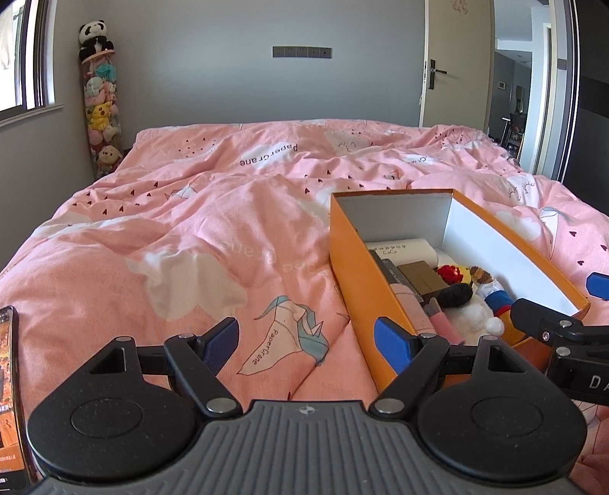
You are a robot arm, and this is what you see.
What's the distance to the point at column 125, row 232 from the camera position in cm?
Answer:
35.4 centimeters
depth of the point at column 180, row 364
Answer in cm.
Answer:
7.5 centimeters
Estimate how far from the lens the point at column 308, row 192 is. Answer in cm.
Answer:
57.3 centimeters
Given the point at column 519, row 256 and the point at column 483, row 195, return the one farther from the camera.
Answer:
The point at column 483, row 195
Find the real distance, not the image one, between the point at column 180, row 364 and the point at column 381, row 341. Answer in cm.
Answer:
9.3 centimeters
